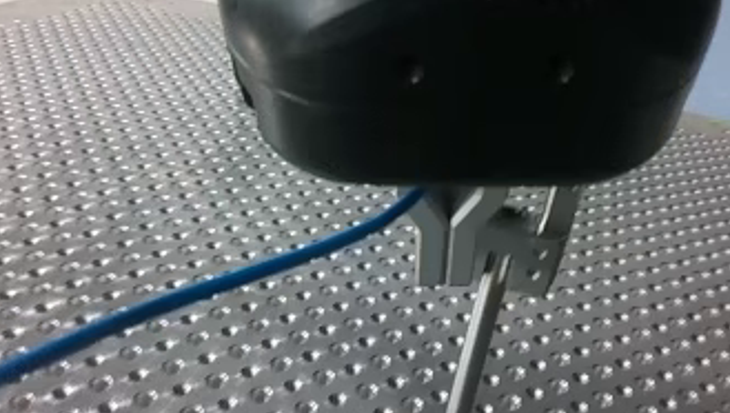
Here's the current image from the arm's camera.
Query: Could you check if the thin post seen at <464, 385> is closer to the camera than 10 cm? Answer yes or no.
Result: No.
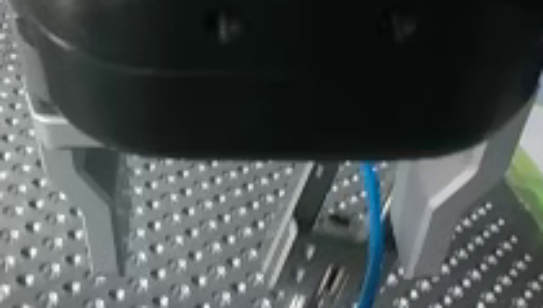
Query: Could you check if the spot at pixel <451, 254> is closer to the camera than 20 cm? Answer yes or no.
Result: No.
